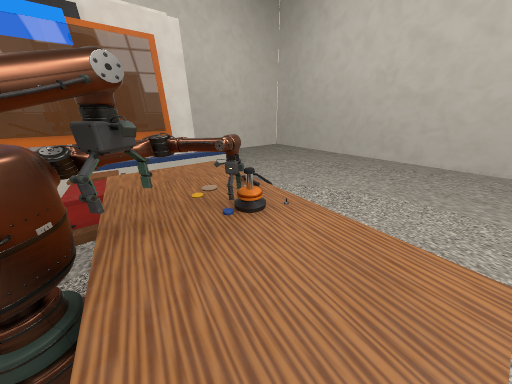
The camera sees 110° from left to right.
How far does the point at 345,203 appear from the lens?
2.867 meters

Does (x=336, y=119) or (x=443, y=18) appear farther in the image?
(x=336, y=119)

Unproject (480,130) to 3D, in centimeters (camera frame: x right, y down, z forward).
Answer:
(493.5, -135.2, 397.0)

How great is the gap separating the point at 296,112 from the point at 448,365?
8578 mm

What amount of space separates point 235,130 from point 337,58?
4.408 m

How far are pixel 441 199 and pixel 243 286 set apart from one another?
3.922 meters

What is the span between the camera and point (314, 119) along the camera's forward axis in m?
7.256

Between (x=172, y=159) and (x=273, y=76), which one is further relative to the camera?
(x=273, y=76)

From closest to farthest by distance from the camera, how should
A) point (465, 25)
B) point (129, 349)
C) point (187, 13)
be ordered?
point (129, 349) < point (465, 25) < point (187, 13)

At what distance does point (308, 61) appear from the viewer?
6886 millimetres

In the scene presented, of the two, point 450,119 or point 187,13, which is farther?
point 187,13

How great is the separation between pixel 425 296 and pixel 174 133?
14.711 ft

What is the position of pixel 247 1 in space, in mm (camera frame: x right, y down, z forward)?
(-309, -6915, 6556)

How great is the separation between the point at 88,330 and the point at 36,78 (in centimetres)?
49.8

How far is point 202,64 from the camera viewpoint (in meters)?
6.337

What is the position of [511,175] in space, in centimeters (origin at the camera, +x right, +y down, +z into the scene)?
(534.7, -34.5, 377.9)

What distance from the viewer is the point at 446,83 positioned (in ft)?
13.815

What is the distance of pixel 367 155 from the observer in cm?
596.2

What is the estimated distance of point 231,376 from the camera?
0.330 metres

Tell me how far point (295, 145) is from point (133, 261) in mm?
8443

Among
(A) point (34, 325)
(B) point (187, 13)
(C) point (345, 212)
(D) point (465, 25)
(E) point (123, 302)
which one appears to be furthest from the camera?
(B) point (187, 13)

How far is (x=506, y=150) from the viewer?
375.8cm

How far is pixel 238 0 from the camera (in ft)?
20.930
